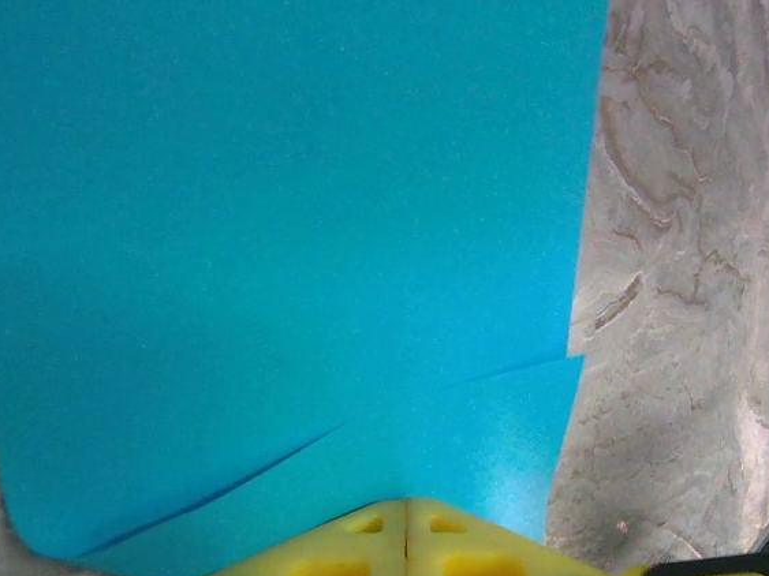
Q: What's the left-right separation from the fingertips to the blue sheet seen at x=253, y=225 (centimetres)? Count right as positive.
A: -1.8
